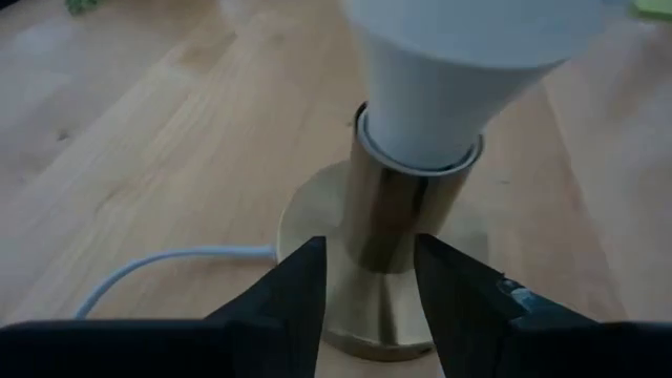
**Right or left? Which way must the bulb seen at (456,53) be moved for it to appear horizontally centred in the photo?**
left

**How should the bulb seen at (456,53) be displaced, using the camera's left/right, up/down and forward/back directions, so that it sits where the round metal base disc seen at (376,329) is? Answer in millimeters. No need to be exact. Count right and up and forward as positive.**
[-6, -73, 67]

